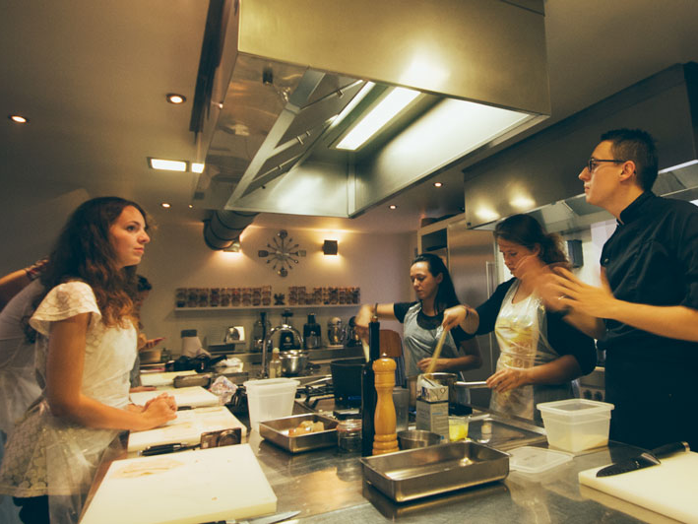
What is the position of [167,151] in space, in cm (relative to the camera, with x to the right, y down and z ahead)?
(-136, -83, 314)

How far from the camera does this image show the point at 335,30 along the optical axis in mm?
1037

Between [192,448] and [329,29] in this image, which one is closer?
[329,29]

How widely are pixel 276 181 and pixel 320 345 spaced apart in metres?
4.22

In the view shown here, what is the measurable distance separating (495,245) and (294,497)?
3.37 metres

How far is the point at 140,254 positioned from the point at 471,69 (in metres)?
1.35

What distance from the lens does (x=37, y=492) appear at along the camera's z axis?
1.27 meters

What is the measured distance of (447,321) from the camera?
179 centimetres

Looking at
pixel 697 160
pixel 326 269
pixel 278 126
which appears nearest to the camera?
pixel 278 126

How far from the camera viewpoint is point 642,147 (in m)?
1.46

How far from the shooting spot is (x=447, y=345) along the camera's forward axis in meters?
2.33

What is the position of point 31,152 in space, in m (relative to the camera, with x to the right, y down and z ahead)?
(-2.41, -0.83, 3.19)

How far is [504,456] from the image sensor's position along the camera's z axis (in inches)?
35.8

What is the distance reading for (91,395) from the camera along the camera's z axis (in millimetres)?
1326

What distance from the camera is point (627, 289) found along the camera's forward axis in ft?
4.52

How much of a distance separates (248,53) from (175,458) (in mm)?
972

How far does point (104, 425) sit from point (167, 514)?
26.3 inches

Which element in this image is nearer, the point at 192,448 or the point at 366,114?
the point at 192,448

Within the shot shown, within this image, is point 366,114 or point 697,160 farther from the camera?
point 697,160

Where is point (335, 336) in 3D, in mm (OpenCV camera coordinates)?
(-201, 1114, 6173)

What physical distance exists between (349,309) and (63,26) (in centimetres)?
530

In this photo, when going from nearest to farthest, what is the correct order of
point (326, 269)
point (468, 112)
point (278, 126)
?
point (278, 126), point (468, 112), point (326, 269)

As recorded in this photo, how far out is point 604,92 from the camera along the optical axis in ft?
7.65
